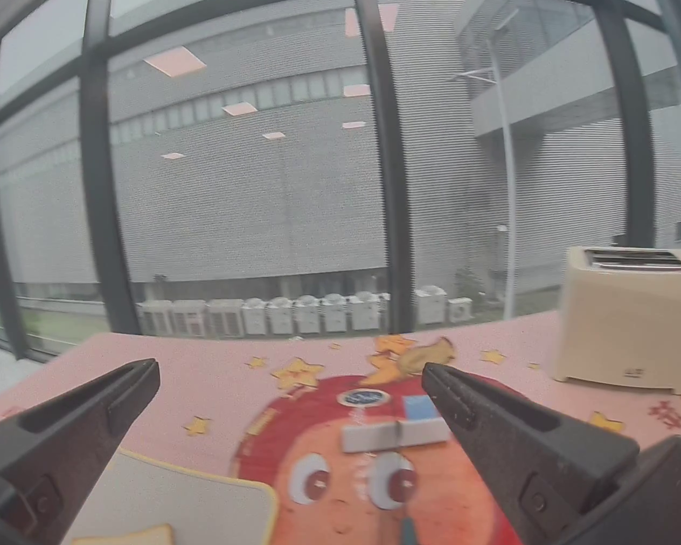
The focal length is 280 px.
Between the spot at pixel (98,225) and the spot at pixel (239,10), the one more in the foreground is the spot at pixel (239,10).
Between the spot at pixel (398,194) and the spot at pixel (373,372), the more distant from the lens is the spot at pixel (398,194).
From the viewpoint of this photo, the spot at pixel (487,277) is 1173 mm away.
The spot at pixel (487,277) and the spot at pixel (398,194) are 537 mm apart.
The range from the camera to the spot at pixel (73,122) is 965 mm.
